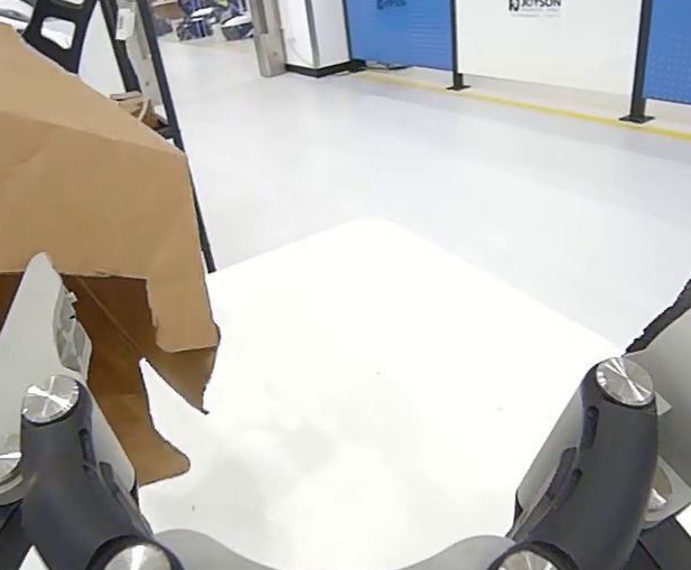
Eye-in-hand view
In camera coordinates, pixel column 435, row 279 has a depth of 0.623 m.
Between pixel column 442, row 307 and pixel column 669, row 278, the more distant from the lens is pixel column 669, row 278.
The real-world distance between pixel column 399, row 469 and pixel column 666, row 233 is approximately 1.920 m.
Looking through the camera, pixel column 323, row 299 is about 0.617 m away.
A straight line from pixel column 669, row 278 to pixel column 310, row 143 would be 2.152 m long.
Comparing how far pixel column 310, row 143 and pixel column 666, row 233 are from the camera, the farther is pixel column 310, row 143.
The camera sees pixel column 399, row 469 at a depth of 0.419 m.
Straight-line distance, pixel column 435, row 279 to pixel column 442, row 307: 0.054 m.
